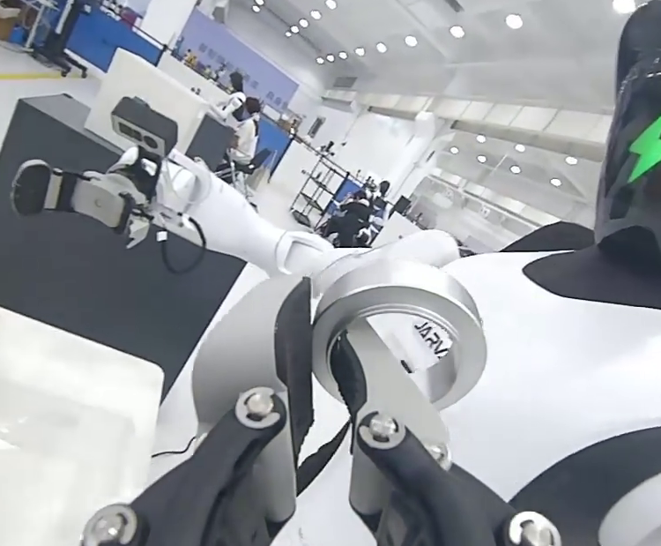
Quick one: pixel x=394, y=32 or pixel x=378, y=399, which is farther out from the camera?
pixel x=394, y=32

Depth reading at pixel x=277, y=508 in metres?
around 0.089 metres

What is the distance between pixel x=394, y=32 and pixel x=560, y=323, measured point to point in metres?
around 8.555 metres

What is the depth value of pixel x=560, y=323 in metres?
around 0.339 metres

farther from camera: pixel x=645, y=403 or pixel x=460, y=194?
pixel x=460, y=194

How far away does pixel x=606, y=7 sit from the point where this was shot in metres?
around 4.923 metres

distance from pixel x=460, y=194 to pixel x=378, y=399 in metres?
around 7.319 metres

